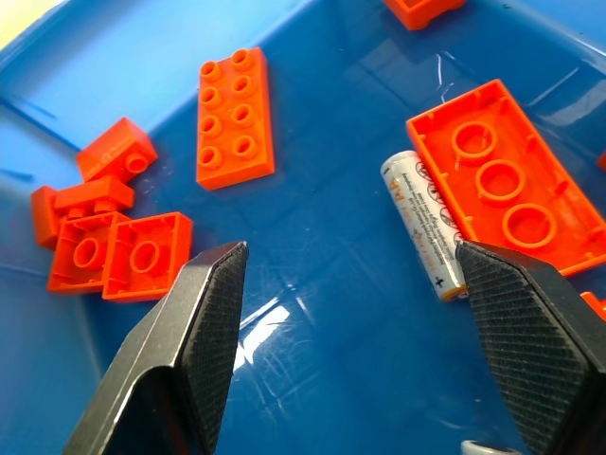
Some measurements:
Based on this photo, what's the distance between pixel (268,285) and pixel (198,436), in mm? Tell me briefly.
Pixel (268,285) and pixel (198,436) are 78 millimetres apart.
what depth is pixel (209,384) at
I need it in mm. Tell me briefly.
Pixel (209,384) has a depth from the camera of 69 millimetres.
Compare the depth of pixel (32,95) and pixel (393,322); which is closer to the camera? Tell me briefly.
From the camera's viewpoint, the closer of pixel (32,95) and pixel (393,322) is pixel (393,322).
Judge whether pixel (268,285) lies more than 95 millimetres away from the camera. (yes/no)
yes
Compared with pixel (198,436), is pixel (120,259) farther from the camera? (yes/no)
yes
